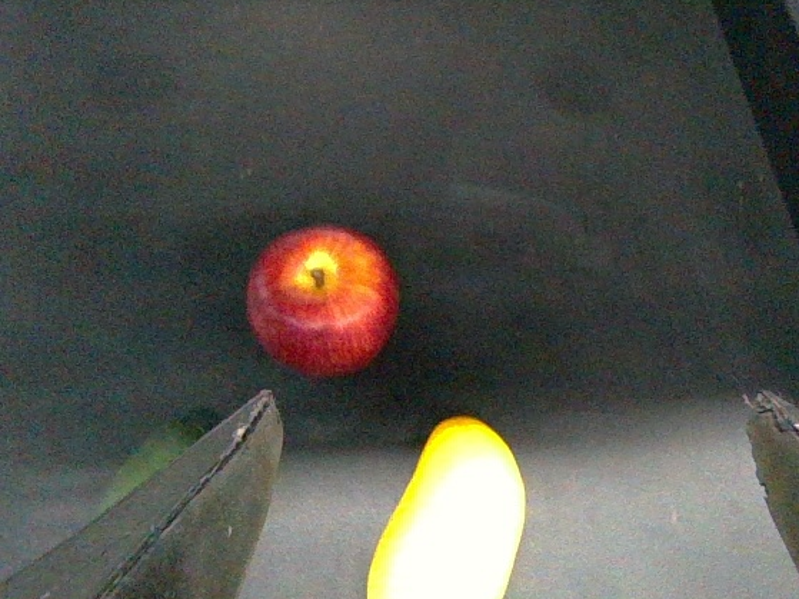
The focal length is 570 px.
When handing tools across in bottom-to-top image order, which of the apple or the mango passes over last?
the apple

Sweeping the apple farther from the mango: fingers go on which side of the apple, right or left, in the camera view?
right

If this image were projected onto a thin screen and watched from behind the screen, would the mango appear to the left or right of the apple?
left

